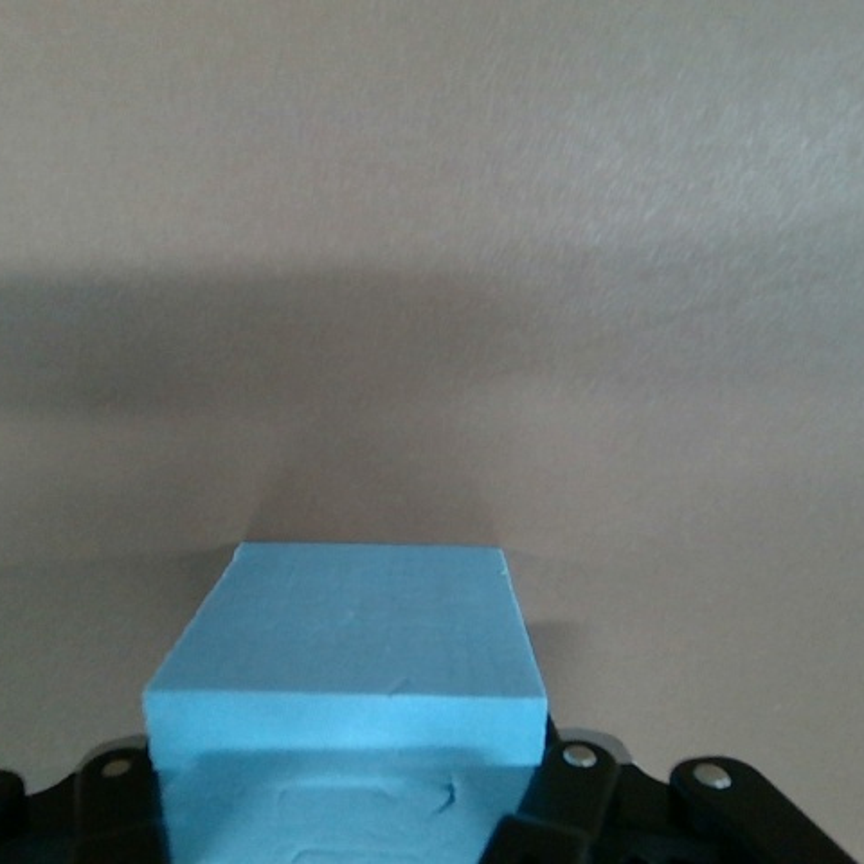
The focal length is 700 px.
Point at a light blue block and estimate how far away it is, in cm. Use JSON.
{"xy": [344, 706], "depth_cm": 10.4}
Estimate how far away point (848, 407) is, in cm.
14.9
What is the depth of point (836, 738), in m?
0.168
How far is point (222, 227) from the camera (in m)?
0.144
